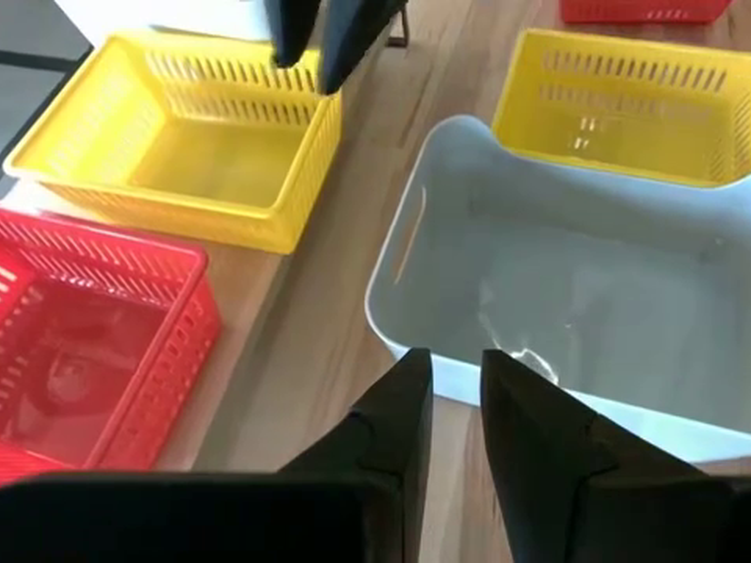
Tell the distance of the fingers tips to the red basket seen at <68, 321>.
~11.8 inches
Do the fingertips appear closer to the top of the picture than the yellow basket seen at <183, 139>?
no
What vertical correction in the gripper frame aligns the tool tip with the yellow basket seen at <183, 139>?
up 1.2 inches
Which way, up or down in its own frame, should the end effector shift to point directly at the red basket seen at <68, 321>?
down
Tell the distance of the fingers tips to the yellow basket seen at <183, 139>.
~13.9 inches
